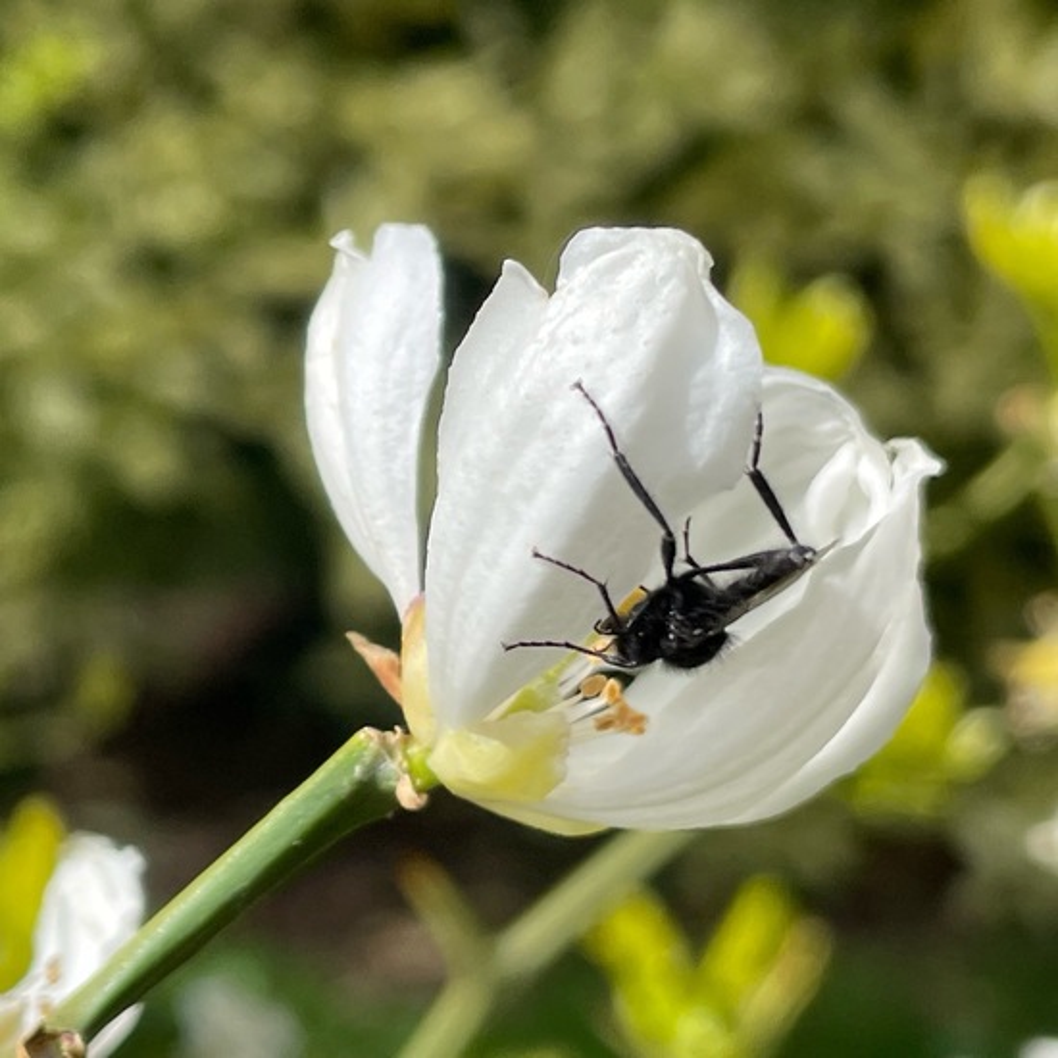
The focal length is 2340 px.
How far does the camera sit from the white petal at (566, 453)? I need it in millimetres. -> 88 mm
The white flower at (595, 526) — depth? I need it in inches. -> 3.5 in
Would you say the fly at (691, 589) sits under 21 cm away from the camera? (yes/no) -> yes
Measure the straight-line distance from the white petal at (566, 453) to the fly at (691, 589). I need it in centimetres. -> 1.5 cm
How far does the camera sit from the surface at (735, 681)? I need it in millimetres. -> 93 mm
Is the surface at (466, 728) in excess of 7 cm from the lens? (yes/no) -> yes
